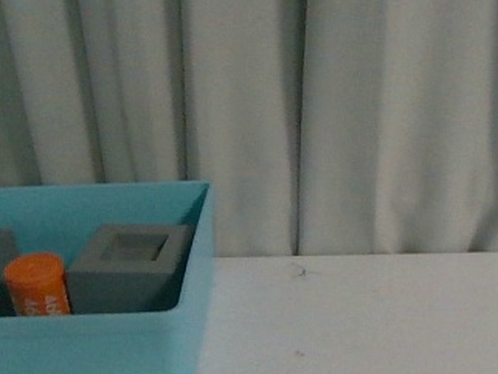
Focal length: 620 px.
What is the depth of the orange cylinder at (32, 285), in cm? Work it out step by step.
True span ≈ 4.3 cm
Opposite edges: (8, 289), (64, 281)
Span in the image = √((64 − 8)² + (289 − 281)²) = 57 px
Distance = focal length × true span / span in the image = 620 × 4.3 / 57 = 46.8 cm
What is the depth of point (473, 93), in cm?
59.8
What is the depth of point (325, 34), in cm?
55.1
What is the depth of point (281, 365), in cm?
53.4
